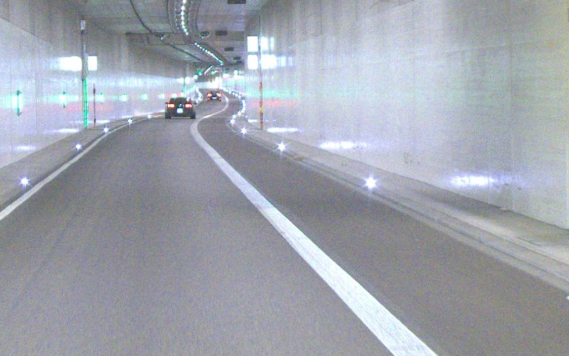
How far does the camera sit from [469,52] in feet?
105

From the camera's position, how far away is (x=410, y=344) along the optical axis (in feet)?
43.8

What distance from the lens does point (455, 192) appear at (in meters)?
32.0

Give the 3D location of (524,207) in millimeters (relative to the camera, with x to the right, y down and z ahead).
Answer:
(3016, 369, 27273)

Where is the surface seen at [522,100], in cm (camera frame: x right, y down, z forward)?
(299, -97, 2723)

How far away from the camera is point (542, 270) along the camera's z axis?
18868mm

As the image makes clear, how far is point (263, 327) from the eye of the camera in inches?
566

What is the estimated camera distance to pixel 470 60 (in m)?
31.9

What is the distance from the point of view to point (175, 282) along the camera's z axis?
1773cm

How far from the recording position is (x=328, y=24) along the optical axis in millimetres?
60667

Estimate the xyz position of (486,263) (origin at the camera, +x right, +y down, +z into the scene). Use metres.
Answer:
(1.83, 0.77, 19.69)

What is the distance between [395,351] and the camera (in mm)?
13014
